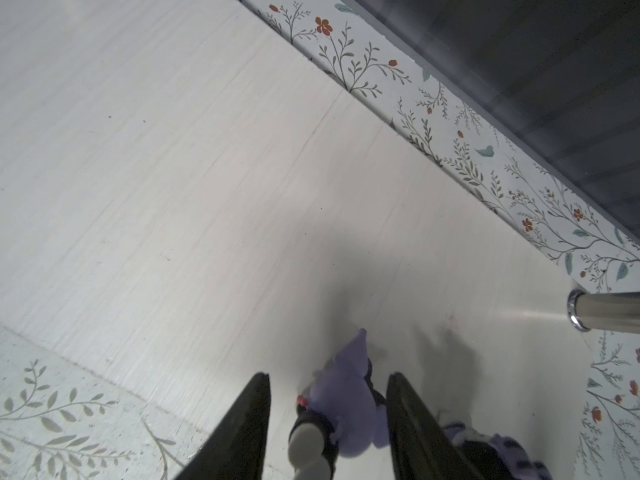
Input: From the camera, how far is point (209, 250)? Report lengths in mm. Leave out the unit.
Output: 142
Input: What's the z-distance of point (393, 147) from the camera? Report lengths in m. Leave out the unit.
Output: 0.184
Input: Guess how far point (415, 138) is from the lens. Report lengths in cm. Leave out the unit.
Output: 27.3
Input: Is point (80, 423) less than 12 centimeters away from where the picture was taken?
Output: no
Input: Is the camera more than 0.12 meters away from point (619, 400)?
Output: yes
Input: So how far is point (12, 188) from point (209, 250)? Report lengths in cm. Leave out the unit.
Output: 8.5
